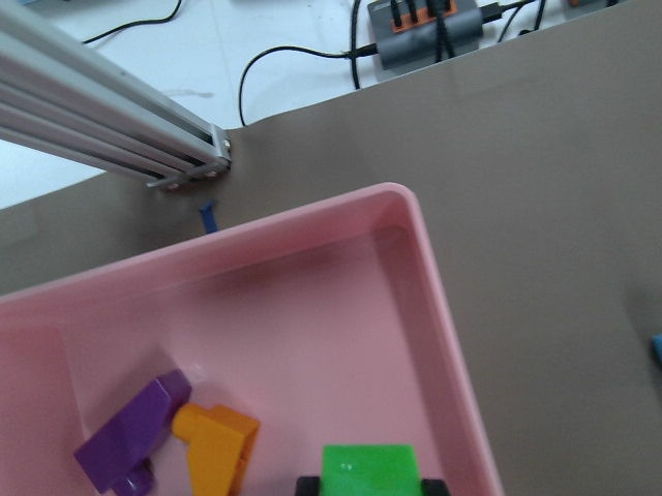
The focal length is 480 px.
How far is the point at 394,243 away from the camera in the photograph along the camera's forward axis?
352 mm

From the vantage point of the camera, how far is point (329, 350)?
1.174ft

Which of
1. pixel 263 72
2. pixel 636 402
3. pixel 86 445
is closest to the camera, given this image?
pixel 636 402

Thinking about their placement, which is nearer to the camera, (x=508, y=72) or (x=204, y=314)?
(x=508, y=72)

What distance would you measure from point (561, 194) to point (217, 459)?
0.304 metres

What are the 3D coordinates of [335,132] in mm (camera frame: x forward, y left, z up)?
(367, -3, 87)

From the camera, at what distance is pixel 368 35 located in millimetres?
471

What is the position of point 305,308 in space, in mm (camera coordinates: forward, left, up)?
(363, 20, -47)

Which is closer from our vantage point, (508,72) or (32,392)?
(508,72)

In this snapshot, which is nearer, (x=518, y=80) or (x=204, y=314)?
(x=518, y=80)

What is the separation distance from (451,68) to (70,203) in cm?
33.1

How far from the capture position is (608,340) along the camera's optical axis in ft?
1.052

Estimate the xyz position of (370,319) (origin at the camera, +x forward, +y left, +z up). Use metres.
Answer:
(0.353, -0.028, -0.054)

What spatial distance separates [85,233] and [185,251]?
0.177 metres

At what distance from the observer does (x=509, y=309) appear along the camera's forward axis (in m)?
0.334

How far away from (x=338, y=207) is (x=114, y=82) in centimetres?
13.2

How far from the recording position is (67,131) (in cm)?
25.0

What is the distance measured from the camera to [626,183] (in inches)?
12.73

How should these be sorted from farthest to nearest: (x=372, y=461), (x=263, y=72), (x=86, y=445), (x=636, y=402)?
(x=263, y=72) > (x=86, y=445) > (x=636, y=402) > (x=372, y=461)

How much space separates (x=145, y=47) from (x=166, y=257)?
352mm

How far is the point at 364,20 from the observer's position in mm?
475

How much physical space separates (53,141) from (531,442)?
0.354m

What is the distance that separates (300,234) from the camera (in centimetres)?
31.2
